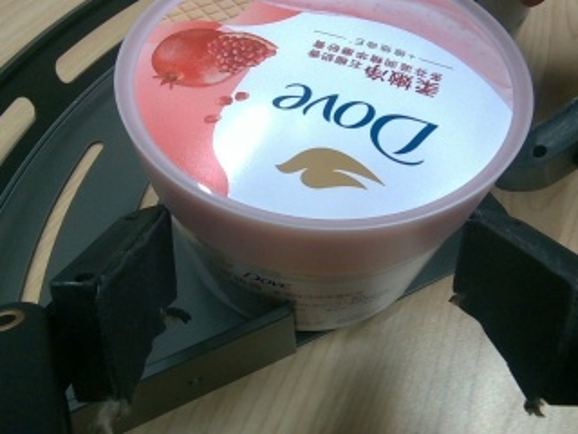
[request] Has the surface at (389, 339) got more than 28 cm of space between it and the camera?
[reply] no
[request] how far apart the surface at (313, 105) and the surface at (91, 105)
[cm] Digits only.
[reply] 17
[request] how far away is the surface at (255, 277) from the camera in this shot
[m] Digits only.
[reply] 0.08
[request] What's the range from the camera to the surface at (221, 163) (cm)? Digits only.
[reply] 7
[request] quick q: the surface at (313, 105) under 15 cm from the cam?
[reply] yes
